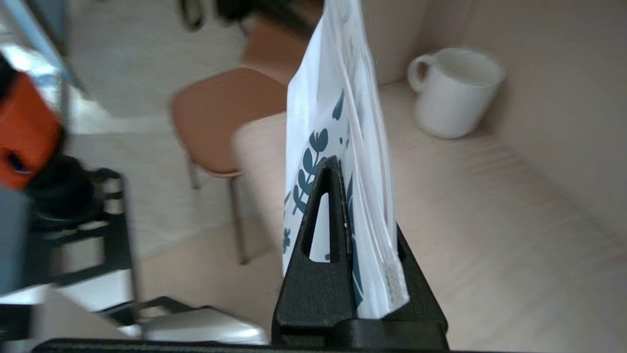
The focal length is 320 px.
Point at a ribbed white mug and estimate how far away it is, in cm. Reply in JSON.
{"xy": [452, 92], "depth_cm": 39.8}
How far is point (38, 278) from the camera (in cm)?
44.3
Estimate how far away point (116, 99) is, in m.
1.689
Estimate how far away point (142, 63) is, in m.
1.897
